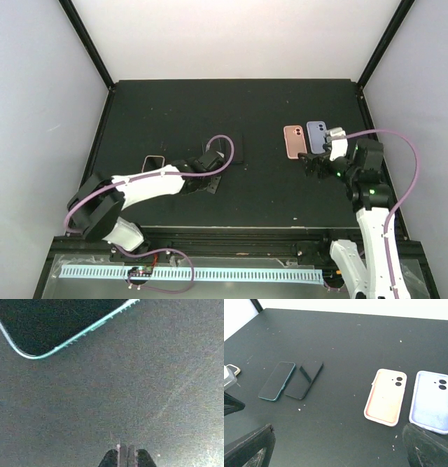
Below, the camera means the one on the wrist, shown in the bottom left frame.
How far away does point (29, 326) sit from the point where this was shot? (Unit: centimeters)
13.7

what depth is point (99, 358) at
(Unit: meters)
0.140

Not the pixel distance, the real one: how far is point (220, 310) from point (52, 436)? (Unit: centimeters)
9.1

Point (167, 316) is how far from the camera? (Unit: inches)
5.4

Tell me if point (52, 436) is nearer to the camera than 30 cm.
Yes

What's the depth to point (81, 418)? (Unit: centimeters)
14.2

